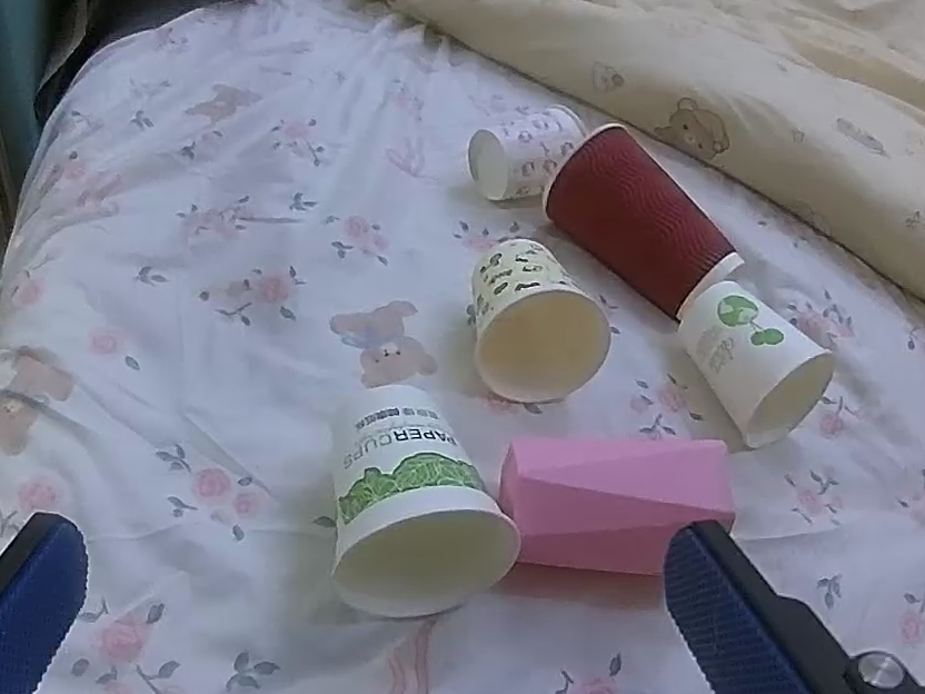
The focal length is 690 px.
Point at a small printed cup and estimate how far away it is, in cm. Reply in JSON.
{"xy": [421, 528], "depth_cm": 23.5}
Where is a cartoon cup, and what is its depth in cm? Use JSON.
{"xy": [767, 373], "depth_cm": 30.9}
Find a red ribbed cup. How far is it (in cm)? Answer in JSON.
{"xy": [613, 197], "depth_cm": 41.3}
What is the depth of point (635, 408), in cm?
35.3
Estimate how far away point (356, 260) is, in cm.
41.8
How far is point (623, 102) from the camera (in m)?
0.549
